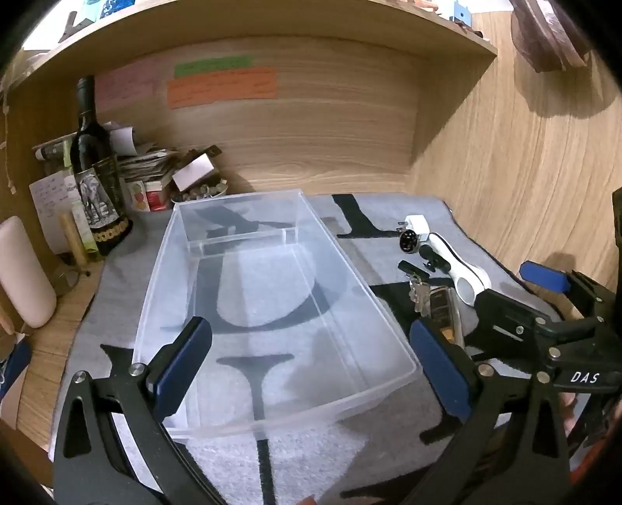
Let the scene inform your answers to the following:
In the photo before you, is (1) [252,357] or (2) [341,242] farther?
(2) [341,242]

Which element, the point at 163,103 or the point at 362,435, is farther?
the point at 163,103

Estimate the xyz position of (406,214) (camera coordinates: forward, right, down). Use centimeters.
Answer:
(41.7, 17.8, -6.9)

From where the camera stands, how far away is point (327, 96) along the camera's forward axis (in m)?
0.394

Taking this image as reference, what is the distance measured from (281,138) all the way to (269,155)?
0.041 m

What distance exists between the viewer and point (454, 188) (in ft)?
1.273

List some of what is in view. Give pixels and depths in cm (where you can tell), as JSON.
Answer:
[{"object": "wine bottle", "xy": [93, 167]}, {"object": "clear plastic bin", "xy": [389, 323]}, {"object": "white charger", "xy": [416, 225], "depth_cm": 34.1}]

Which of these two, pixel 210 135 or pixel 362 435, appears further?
pixel 210 135

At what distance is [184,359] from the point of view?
76mm

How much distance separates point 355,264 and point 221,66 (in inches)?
16.45

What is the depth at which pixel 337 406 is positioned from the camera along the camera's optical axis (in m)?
0.098

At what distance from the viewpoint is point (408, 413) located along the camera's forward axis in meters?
0.146

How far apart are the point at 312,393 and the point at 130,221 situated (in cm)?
35.1

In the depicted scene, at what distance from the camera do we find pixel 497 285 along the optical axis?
0.267 metres

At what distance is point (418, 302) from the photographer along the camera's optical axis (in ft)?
0.794

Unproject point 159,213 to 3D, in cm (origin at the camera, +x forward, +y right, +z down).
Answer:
(33.3, -24.8, -6.3)

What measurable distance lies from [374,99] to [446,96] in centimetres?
15.3

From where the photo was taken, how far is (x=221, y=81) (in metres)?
0.333
